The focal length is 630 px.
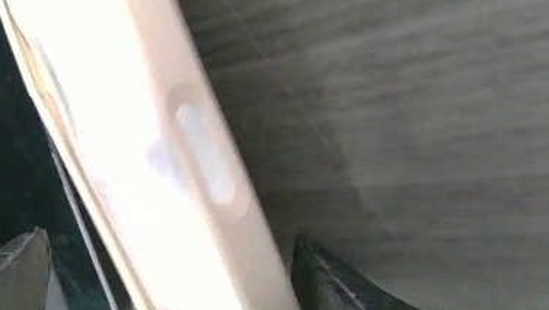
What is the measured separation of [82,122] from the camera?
0.151 metres

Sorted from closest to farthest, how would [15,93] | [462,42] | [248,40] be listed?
[462,42]
[248,40]
[15,93]

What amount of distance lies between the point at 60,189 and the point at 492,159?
118 mm

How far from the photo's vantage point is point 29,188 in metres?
0.190

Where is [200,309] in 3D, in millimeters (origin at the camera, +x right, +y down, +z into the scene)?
(-17, 36, 143)

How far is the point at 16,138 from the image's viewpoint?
18.4 centimetres

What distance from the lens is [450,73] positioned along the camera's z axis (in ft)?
0.397

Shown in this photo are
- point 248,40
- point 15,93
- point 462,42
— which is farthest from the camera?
point 15,93

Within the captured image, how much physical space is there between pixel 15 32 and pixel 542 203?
12.7cm

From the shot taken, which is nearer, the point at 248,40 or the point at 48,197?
the point at 248,40

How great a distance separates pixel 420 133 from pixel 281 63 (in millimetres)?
33

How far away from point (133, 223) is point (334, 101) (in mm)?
57

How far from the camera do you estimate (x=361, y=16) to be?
0.414 feet

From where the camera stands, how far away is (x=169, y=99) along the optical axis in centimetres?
11.7

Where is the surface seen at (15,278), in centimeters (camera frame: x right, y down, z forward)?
(-5.0, 2.4, 11.5)

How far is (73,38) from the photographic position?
0.451 ft

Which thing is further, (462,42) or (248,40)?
(248,40)

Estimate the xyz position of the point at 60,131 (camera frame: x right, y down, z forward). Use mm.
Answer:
(-56, -6, 158)

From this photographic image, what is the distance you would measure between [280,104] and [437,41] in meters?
0.037

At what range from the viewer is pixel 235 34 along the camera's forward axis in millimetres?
143

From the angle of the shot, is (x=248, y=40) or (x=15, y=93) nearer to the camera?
(x=248, y=40)

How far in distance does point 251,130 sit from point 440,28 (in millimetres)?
49

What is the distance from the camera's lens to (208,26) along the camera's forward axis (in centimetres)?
14.6
